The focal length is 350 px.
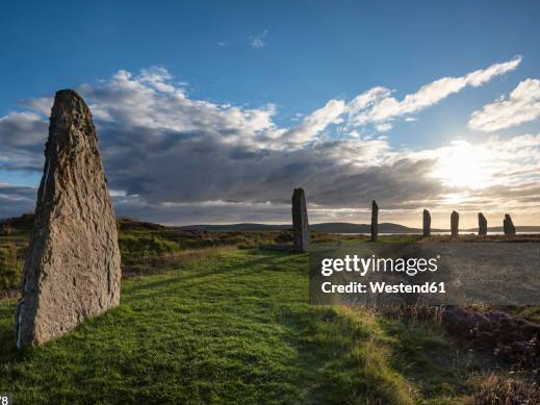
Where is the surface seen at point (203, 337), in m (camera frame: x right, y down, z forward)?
(-1.52, 3.08, 7.81)

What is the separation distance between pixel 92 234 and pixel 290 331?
19.0ft

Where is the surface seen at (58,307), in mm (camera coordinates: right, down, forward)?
(-4813, 2400, 7657)

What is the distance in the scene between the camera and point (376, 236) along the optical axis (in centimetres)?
3800

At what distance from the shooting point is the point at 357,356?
24.2 ft

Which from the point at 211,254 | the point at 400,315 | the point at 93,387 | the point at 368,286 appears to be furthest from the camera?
the point at 211,254

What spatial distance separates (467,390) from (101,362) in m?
7.21

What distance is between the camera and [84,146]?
922 centimetres

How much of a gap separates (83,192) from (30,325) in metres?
3.45

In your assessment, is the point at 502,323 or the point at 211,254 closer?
the point at 502,323

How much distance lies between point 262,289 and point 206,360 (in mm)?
6684

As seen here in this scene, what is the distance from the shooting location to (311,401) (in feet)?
19.4

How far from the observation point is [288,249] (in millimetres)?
25820

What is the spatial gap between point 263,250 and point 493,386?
64.9 feet

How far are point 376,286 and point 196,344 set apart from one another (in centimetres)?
995

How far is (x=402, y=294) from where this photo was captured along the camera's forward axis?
14.1m

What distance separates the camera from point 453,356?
8831 millimetres

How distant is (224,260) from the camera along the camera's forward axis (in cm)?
1999

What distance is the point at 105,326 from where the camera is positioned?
8357 mm

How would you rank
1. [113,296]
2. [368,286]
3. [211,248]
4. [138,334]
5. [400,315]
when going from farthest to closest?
[211,248], [368,286], [400,315], [113,296], [138,334]

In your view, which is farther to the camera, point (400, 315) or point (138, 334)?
point (400, 315)

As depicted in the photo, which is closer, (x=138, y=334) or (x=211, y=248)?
(x=138, y=334)

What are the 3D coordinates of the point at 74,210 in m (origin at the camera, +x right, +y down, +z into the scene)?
(-4.88, 0.22, 8.41)
